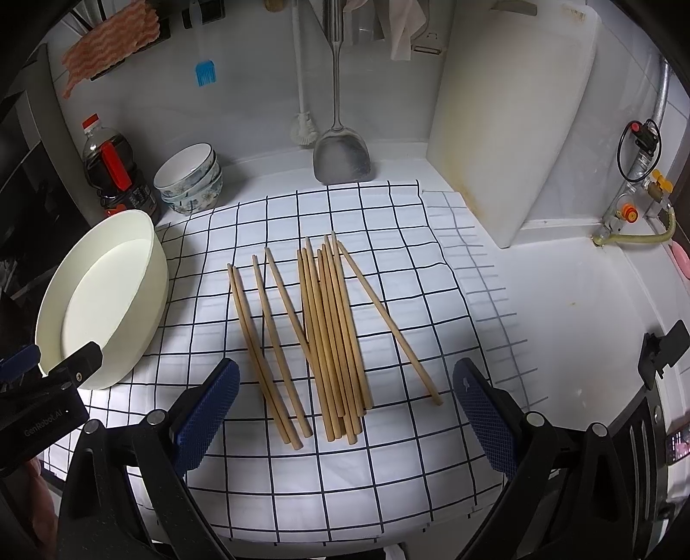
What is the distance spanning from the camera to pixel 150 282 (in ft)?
0.806

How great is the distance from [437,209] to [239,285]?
1.006 feet

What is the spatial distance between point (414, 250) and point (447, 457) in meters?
0.256

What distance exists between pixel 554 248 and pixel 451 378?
1.085ft

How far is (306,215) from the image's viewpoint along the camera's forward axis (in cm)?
37.6

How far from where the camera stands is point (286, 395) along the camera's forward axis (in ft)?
0.809

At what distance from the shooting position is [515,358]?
0.259 metres

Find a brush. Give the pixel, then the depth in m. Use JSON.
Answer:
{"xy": [303, 124], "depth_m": 0.389}

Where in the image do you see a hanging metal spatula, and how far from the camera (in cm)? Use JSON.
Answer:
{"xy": [340, 155], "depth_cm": 38.1}

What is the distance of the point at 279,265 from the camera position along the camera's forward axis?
0.335 m

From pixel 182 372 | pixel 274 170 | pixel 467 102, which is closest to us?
pixel 182 372

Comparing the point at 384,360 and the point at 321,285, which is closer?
the point at 384,360

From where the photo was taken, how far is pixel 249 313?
0.297 m

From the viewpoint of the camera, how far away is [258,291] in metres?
0.314

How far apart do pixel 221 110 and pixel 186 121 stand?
0.069 m

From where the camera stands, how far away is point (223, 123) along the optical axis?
0.360m

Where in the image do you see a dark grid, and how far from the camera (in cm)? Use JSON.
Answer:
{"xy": [388, 267], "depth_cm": 32.9}

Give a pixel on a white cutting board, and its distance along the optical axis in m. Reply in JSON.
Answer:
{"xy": [509, 128], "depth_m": 0.252}

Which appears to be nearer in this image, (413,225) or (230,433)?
(230,433)

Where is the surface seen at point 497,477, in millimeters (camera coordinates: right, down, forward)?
(150, 184, 184)

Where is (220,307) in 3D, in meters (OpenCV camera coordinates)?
(-0.156, 0.017, 0.302)
